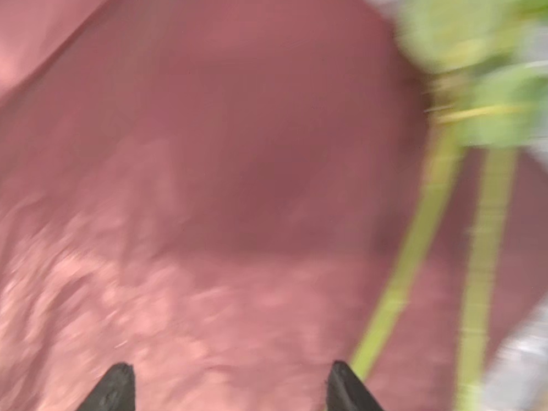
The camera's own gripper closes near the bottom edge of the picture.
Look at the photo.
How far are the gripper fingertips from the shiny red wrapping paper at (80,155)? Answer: 13.3 cm
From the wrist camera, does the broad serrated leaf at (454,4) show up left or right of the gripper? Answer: right
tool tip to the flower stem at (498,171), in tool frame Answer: right by 13.9 cm; up by 0.6 cm; forward by 10.7 cm
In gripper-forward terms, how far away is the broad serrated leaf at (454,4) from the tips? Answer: 11.6 cm
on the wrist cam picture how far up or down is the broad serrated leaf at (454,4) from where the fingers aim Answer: up by 7.9 cm
